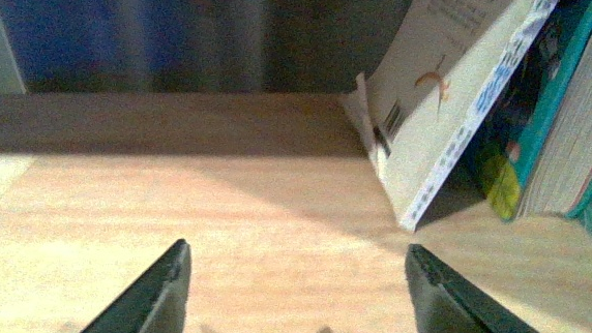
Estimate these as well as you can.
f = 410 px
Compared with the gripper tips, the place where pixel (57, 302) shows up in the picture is lower.
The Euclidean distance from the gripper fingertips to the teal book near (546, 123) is 17.0 centimeters.
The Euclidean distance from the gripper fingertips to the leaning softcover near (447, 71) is 16.3 centimeters.
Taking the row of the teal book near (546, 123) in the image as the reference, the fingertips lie below it.
